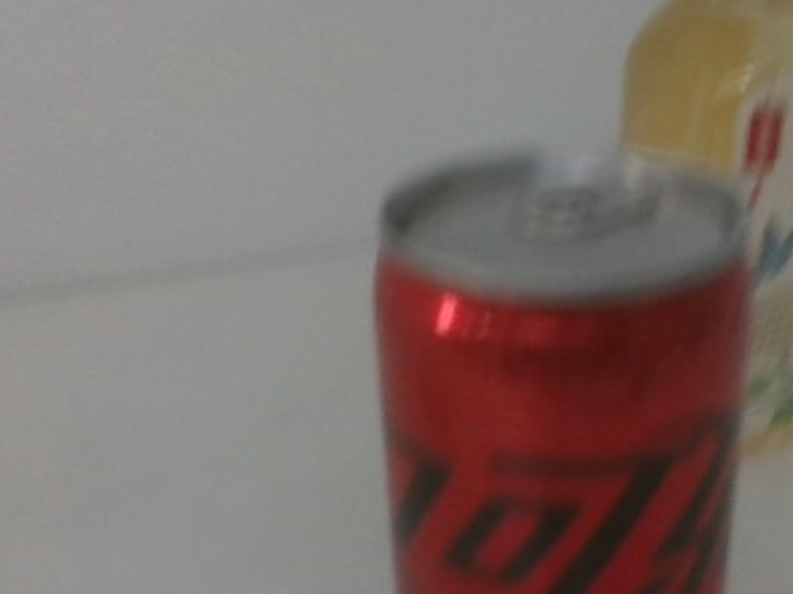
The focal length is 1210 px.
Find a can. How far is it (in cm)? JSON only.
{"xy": [560, 256], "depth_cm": 16.0}
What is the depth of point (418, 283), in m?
0.159
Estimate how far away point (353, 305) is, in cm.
50.1
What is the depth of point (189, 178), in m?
0.512
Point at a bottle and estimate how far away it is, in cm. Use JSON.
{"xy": [745, 68], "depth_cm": 32.8}
